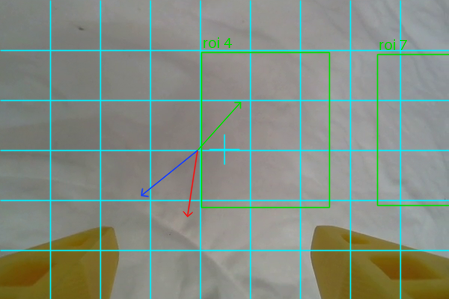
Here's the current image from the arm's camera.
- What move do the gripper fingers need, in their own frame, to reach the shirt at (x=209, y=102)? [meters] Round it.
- left: 0.00 meters; up: 0.00 meters; forward: 0.12 meters
